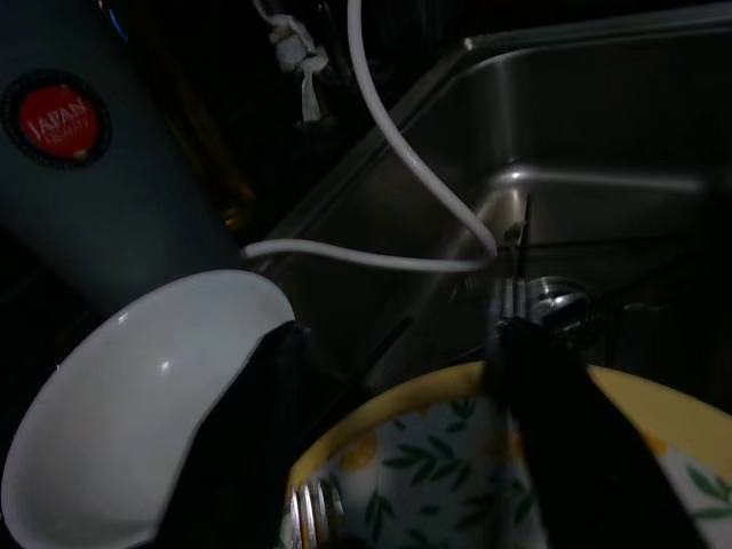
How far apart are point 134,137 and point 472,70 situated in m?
0.39

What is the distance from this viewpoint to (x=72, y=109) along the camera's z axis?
0.795 feet

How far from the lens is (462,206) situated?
32.0 centimetres

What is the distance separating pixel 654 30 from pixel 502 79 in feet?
0.51

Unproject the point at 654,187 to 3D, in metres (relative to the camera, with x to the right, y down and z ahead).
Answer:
(0.347, -0.105, 0.559)

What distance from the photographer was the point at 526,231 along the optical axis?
57.7cm

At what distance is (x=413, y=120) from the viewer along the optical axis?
0.47m

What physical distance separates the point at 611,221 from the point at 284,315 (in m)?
0.47

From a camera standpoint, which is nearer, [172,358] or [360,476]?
[360,476]

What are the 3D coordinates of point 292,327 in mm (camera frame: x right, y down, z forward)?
(-17, 12, 104)

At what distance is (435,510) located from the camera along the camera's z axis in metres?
0.17

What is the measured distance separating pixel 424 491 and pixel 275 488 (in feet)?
0.38

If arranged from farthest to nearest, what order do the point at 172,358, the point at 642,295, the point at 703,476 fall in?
the point at 642,295, the point at 172,358, the point at 703,476

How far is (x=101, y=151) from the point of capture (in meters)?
0.26

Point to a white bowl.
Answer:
(138, 422)

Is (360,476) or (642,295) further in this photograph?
(642,295)

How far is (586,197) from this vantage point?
0.59 metres

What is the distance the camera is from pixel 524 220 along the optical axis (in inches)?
23.34
